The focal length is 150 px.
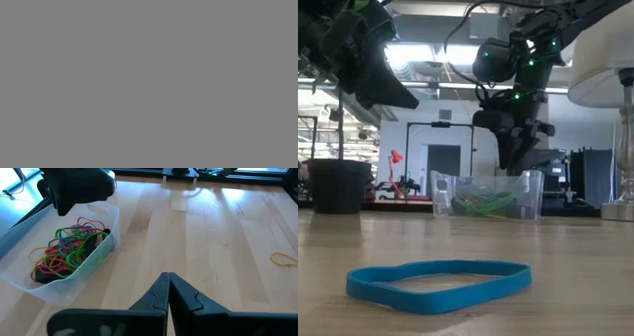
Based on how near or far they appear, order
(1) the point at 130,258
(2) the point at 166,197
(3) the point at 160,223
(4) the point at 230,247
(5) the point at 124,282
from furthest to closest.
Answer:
(2) the point at 166,197, (3) the point at 160,223, (4) the point at 230,247, (1) the point at 130,258, (5) the point at 124,282

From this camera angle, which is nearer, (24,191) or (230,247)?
(230,247)

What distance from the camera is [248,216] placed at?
0.402 metres

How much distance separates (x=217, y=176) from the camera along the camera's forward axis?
0.512 metres

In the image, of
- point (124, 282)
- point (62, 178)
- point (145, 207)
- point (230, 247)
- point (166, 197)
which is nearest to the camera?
point (62, 178)

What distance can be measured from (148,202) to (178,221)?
4.62 inches

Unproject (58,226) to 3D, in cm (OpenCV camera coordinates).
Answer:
(-22.7, -6.7, 37.2)

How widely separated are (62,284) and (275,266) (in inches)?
15.18

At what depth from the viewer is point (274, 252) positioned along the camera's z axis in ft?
1.059

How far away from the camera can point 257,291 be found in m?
0.264

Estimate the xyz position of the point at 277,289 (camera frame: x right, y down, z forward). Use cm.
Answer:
(22.8, 6.5, 26.7)

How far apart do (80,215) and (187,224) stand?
286mm

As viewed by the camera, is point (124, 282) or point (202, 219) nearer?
point (124, 282)

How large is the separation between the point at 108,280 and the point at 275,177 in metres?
0.634

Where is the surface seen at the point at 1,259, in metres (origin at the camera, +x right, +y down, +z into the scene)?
(-0.304, 0.011, 0.306)

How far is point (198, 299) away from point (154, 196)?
44.3cm

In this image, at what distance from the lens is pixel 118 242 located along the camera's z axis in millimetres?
331

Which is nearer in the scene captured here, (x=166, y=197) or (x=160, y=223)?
(x=160, y=223)

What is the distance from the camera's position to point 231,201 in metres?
0.450

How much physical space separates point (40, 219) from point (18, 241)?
77 millimetres

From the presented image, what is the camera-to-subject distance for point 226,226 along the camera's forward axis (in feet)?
1.240

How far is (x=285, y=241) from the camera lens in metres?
0.344

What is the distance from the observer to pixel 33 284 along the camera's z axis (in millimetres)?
270
